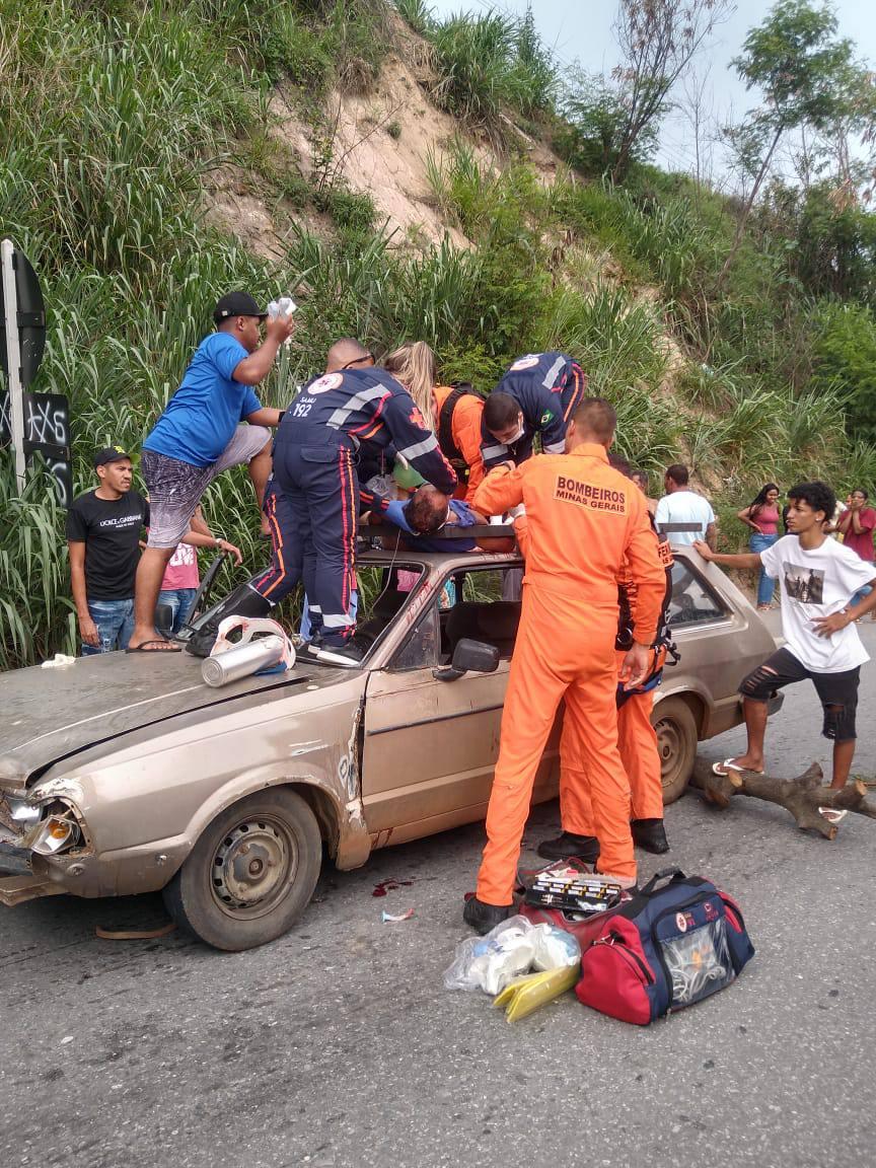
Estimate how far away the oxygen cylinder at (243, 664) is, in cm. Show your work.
Edge pixels: (201, 673), (284, 649)
Physical size: about 33.6 cm
Apparent size = sqrt((284 - 201)^2 + (673 - 649)^2) = 86 px
Focal length: about 980 px
Distance = focal length * physical size / apparent size = 980 * 33.6 / 86 = 382.9 cm
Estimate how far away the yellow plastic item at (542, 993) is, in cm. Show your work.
Edge pixels: (500, 1009), (580, 964)
Physical size: about 29.5 cm
Apparent size = sqrt((580 - 500)^2 + (1009 - 964)^2) = 92 px
Distance = focal length * physical size / apparent size = 980 * 29.5 / 92 = 314.2 cm
